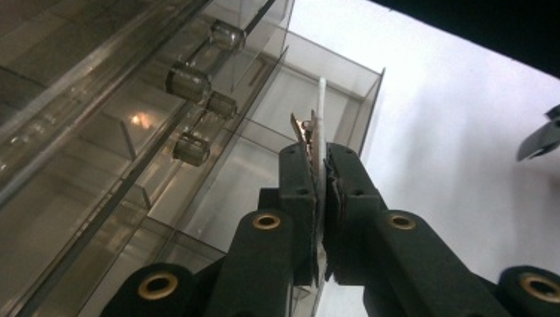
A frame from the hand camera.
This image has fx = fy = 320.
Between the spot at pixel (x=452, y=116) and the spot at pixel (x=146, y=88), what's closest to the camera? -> The spot at pixel (x=146, y=88).
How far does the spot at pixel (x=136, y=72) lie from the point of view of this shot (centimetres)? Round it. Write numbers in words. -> Eight centimetres.
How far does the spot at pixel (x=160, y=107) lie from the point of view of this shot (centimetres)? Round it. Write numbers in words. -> Ten centimetres.
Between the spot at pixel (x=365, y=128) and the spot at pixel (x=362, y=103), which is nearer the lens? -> The spot at pixel (x=365, y=128).
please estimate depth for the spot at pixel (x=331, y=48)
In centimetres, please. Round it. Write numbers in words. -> Twenty-six centimetres.
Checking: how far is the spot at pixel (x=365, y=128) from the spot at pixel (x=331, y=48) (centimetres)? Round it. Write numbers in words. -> Eleven centimetres.
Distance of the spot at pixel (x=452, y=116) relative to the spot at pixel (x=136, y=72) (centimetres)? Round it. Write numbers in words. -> Twenty-four centimetres.
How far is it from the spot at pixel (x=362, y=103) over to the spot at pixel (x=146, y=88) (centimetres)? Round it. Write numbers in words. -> Seventeen centimetres.
